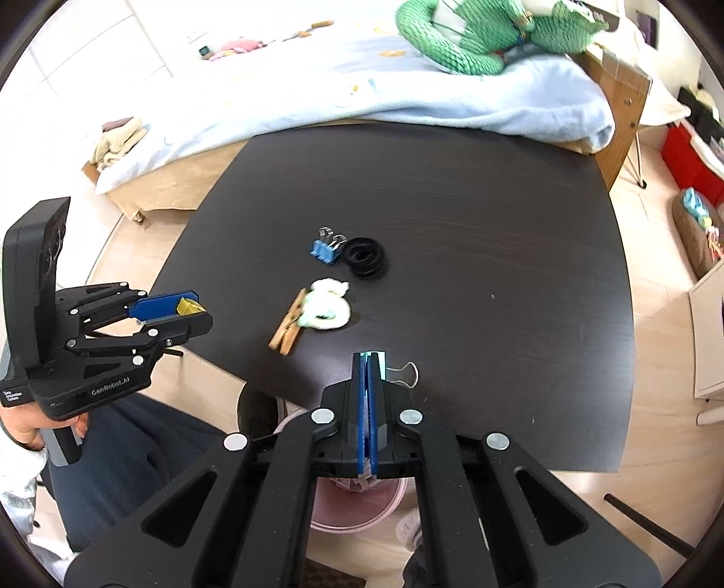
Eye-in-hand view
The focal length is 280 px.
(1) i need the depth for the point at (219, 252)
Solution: Its depth is about 31.8 cm.
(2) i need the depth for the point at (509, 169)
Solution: Its depth is about 27.5 cm.
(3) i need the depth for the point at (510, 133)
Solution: Its depth is about 29.8 cm.
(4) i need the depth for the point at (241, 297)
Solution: Its depth is about 27.7 cm.
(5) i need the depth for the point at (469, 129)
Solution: Its depth is about 32.3 cm.
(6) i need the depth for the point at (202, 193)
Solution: Its depth is about 71.0 cm.
